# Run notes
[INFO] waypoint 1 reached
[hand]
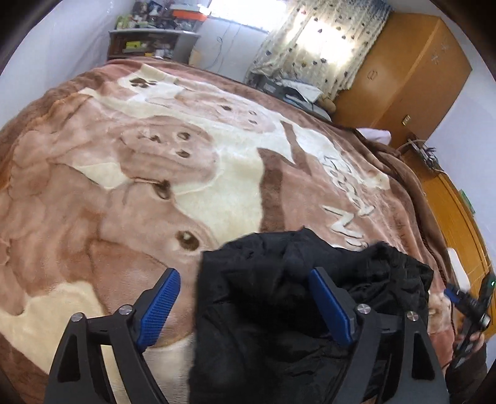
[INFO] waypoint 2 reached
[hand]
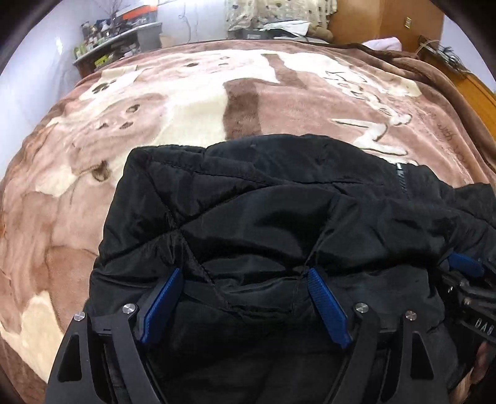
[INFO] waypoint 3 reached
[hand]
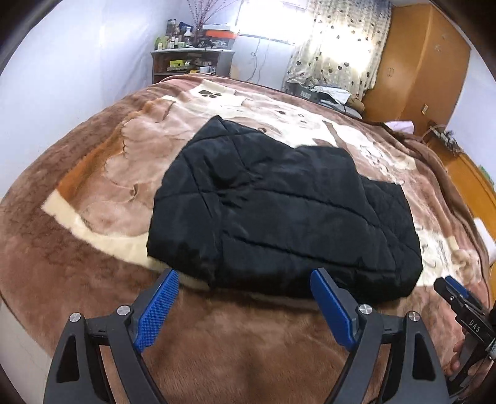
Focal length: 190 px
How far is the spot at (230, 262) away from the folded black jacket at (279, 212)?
9.1 cm.
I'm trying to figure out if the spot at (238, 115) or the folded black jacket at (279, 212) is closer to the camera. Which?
The folded black jacket at (279, 212).
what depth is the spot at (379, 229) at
25.3 cm.
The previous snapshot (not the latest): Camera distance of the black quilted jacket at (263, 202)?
10.4 cm.
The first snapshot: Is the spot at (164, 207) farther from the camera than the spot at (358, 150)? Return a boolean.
False
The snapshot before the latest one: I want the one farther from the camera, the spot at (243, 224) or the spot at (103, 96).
The spot at (103, 96).
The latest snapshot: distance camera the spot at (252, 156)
28.2 cm.
